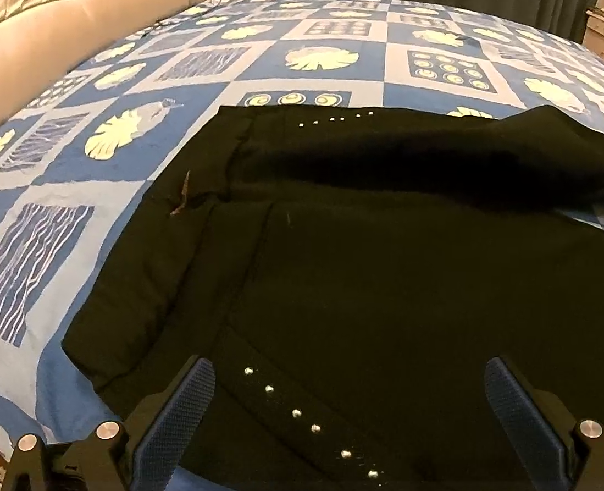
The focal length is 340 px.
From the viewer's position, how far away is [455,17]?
0.912 metres

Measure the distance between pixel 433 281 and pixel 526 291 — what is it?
68 millimetres

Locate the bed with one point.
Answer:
[46, 237]

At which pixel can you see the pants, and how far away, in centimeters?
(404, 292), 18.9 centimeters

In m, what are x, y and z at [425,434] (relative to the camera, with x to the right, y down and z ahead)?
(0.056, 0.089, 0.133)

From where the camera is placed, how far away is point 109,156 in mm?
357

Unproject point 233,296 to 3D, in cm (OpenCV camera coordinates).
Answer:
(-4.0, 2.9, 19.3)

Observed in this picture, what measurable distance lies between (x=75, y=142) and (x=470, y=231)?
20.60 inches

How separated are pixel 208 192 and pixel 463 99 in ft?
1.209

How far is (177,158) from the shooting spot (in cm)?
30.0

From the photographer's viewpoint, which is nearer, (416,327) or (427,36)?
(416,327)

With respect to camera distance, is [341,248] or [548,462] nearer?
[548,462]

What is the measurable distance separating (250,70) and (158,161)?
10.43 inches

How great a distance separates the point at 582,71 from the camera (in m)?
0.620

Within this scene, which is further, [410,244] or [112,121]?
[112,121]

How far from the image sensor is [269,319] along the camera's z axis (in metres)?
0.182

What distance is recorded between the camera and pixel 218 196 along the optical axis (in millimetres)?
249

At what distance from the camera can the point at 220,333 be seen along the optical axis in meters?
0.179

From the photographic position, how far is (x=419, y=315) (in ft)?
0.585
